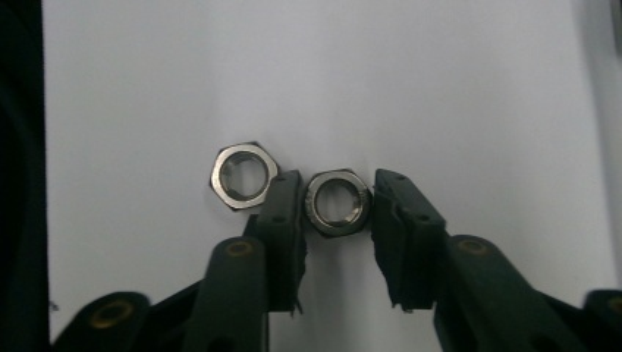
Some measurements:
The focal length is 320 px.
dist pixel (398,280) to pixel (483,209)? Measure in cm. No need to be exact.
6 centimeters.
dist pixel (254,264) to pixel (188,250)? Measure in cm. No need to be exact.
6 centimeters.
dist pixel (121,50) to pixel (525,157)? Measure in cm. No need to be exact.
15 centimeters.
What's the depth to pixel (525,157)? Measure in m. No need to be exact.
0.11 meters.
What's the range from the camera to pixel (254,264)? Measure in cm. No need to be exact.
6 centimeters.
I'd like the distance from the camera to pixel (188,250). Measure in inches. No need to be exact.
4 inches.
